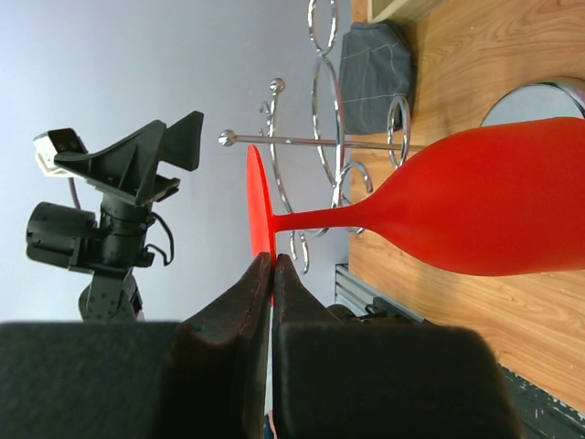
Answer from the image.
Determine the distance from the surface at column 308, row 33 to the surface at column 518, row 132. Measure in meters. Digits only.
0.767

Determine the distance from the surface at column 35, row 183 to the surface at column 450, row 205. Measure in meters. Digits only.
0.800

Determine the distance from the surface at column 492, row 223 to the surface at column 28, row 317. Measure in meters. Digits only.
0.869

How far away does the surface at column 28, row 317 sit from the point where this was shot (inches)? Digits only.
28.3

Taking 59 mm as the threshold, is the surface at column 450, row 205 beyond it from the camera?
yep

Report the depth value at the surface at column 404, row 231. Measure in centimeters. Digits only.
14.6

